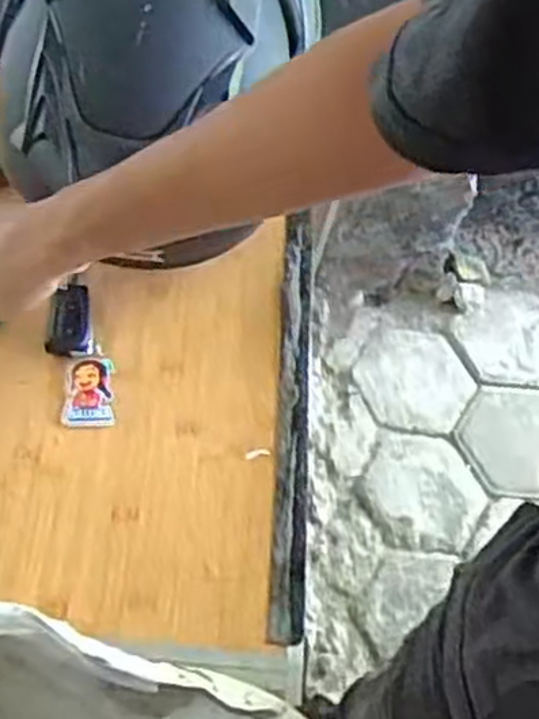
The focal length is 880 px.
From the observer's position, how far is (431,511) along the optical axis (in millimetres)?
1445

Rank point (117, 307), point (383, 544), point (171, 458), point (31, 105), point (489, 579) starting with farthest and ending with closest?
point (383, 544) > point (117, 307) > point (171, 458) > point (31, 105) > point (489, 579)

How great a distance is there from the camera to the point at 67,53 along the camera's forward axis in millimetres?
575

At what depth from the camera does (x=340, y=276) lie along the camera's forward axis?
64.24 inches

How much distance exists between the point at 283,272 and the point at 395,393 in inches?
32.80

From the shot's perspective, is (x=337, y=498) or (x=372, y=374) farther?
(x=372, y=374)

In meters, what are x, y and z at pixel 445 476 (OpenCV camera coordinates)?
(0.285, 0.189, 1.474)

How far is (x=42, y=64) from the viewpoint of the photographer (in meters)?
0.58

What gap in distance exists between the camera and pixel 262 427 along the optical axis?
703mm

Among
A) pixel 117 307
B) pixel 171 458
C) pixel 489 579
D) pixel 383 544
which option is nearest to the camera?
pixel 489 579

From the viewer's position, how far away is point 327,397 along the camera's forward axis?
155.3 centimetres

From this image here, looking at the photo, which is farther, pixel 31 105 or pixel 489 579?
pixel 31 105

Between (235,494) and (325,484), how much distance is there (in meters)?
0.79

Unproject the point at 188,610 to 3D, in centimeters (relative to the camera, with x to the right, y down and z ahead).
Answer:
(-5.7, 17.4, 61.8)

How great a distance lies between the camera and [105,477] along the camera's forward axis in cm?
67.3

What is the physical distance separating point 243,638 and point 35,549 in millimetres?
162

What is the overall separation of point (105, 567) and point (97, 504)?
1.97 inches

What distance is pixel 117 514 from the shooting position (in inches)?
25.88

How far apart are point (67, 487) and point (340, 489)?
0.83 meters

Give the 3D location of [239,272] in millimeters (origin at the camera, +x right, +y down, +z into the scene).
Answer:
(-27, -76, 765)

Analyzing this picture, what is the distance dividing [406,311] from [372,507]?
38.7 centimetres

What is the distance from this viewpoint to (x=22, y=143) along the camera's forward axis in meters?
0.59

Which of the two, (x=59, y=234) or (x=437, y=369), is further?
(x=437, y=369)
